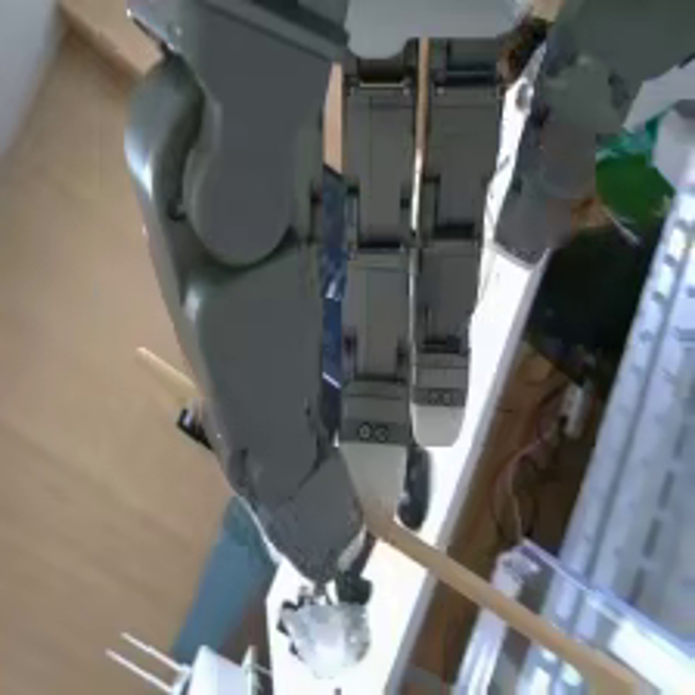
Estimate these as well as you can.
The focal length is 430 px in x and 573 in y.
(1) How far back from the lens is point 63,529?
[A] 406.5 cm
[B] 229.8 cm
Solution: B
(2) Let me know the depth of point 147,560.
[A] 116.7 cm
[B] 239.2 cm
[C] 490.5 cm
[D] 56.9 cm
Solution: B
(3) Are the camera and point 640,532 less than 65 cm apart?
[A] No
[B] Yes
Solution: B
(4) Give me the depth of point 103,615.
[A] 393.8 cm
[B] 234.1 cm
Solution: B
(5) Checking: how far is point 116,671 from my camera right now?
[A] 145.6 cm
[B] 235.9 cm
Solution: B
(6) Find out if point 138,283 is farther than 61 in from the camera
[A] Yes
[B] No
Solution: A
